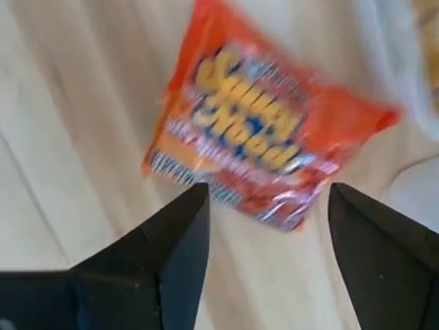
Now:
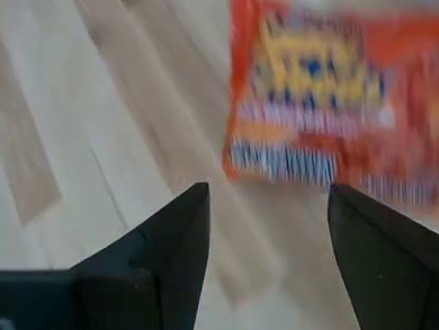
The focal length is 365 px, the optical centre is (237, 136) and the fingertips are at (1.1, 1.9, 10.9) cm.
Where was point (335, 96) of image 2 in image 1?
[263, 155]
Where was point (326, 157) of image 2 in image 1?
[236, 192]
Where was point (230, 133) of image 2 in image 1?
[156, 141]
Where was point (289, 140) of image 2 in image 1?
[211, 172]
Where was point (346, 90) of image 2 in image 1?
[273, 154]
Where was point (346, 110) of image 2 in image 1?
[265, 168]
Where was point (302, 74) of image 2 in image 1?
[243, 127]
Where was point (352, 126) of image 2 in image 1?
[265, 181]
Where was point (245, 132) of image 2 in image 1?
[172, 147]
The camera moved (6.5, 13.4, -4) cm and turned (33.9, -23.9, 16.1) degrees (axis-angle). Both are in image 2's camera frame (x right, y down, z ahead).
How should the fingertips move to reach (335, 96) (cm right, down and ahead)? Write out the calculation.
Same point in image 1: (263, 155)
Lens distortion: small
Corrected for the turn = (263, 155) rotated by (-33.9, 23.9, -16.1) degrees = (511, 394)
Disparity in y = 394 - 96 = 298 px
Pixels from centre = 394 - 136 = 258 px
Depth = (focal length * move down - pixels from centre * move ahead) / disparity = (365 * 13.4 - 258 * (-4)) / 298 = (4891 - (-1032)) / 298 = 5923 / 298 = 19.9 cm
Right of the camera = (x - centre x) * depth / focal length = (335 - 237) * 19.9 / 365 = 5.3 cm
Down from the camera = (y - centre y) * depth / focal length = (96 - 136) * 19.9 / 365 = -2.2 cm
From the fingertips = (right, down, depth) - fingertips = (5.3, -2.2, 19.9) - (1.1, 1.9, 10.9) = (4.2, -4.1, 9.0) cm
Between the fingers? no
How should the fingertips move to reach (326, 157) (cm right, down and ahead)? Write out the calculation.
Same point in image 1: (236, 192)
Lens distortion: small
Corrected for the turn = (236, 192) rotated by (-33.9, 23.9, -16.1) degrees = (499, 468)
Disparity in y = 468 - 157 = 311 px
Pixels from centre = 468 - 136 = 332 px
Depth = (focal length * move down - pixels from centre * move ahead) / disparity = (365 * 13.4 - 332 * (-4)) / 311 = (4891 - (-1328)) / 311 = 6219 / 311 = 20.0 cm
Right of the camera = (x - centre x) * depth / focal length = (326 - 237) * 20.0 / 365 = 4.9 cm
Down from the camera = (y - centre y) * depth / focal length = (157 - 136) * 20.0 / 365 = 1.2 cm
From the fingertips = (right, down, depth) - fingertips = (4.9, 1.2, 20.0) - (1.1, 1.9, 10.9) = (3.8, -0.7, 9.1) cm
Between the fingers? no
